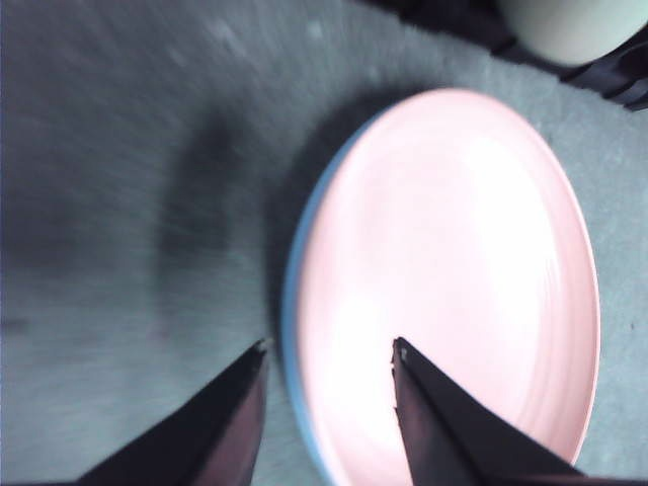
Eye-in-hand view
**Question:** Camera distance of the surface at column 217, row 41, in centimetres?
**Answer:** Approximately 17.6cm

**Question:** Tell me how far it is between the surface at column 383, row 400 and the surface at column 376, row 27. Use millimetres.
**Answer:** Approximately 173mm

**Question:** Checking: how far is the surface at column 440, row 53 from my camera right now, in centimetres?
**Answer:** Approximately 24.4cm

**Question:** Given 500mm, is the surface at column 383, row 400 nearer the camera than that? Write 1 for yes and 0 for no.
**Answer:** 1

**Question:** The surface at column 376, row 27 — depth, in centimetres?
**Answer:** Approximately 21.9cm

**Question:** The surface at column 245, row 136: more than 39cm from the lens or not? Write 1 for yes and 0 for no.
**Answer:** 0

